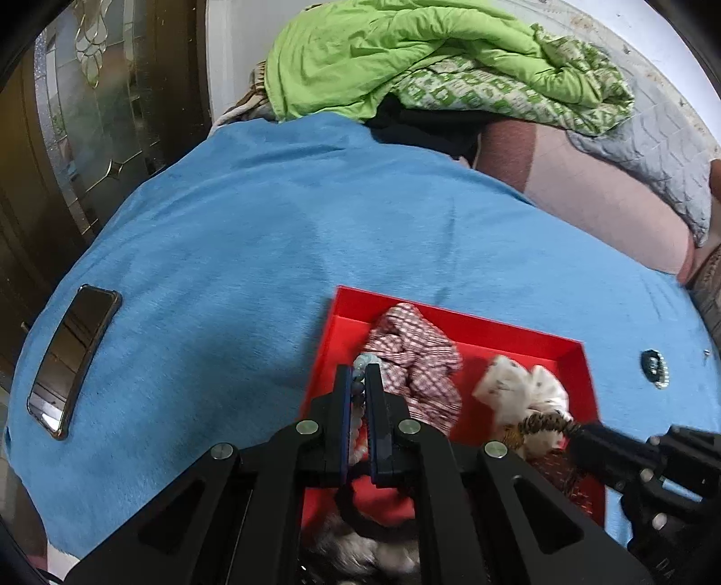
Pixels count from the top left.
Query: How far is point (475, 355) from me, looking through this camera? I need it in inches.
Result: 8.2
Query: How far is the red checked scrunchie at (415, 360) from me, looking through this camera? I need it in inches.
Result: 6.7
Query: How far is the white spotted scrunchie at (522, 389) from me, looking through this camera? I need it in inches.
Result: 6.1
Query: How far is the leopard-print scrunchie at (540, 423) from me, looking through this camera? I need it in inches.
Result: 4.5
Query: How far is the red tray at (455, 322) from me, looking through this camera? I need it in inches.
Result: 7.9
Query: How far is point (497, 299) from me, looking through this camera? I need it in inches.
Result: 10.1
